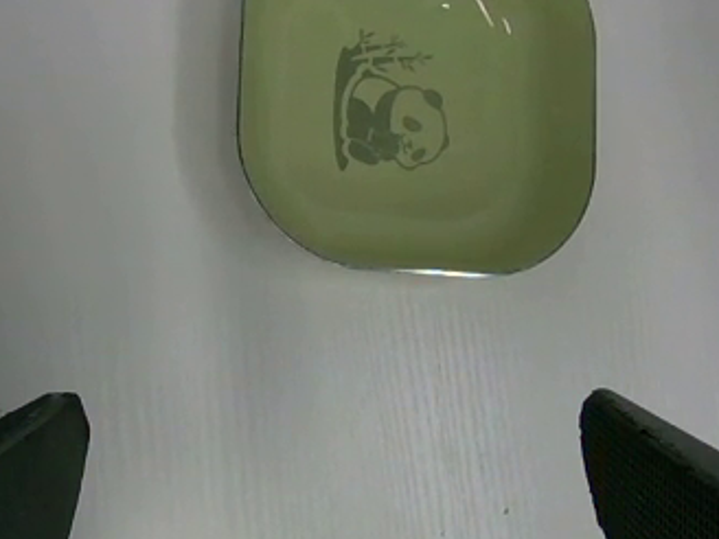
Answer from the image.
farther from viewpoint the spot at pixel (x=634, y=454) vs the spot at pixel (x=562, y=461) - the spot at pixel (x=562, y=461)
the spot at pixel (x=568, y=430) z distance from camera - 36.0 cm
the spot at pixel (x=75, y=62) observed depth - 31.2 cm
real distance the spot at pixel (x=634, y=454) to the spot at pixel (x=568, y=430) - 24.3 cm
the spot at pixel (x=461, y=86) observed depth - 35.9 cm
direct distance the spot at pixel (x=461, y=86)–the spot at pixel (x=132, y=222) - 14.6 cm
